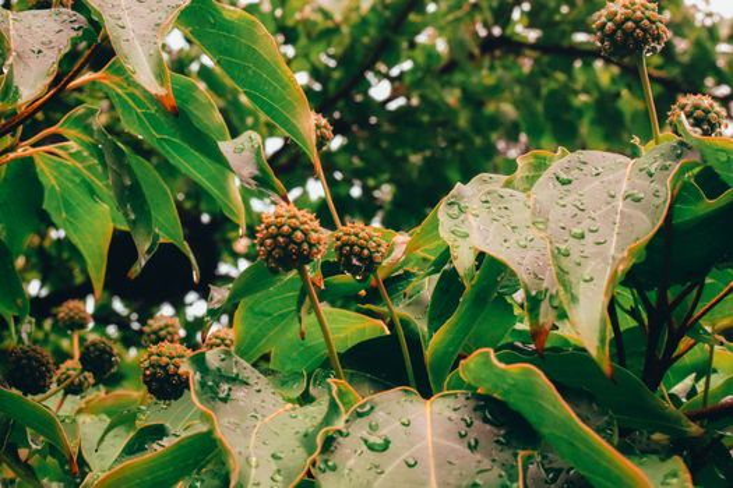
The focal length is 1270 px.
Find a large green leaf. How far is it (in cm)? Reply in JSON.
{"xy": [602, 227], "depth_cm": 32.0}
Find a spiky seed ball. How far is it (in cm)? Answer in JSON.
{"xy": [289, 239], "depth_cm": 37.2}
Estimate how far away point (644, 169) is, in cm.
34.4
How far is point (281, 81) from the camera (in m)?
0.40
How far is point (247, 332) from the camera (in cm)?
42.0
